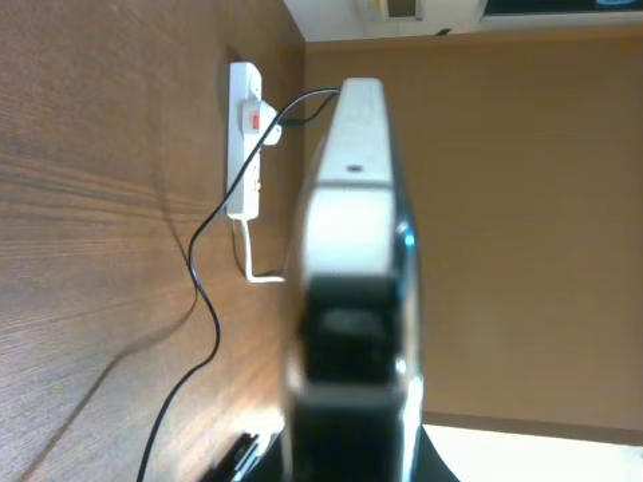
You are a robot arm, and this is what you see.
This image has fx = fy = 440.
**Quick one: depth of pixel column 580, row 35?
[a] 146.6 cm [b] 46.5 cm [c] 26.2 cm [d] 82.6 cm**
d

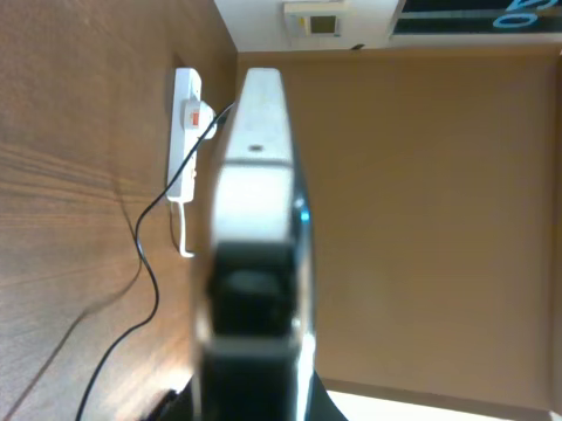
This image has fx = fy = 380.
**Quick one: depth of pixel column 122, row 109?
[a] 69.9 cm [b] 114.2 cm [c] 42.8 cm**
c

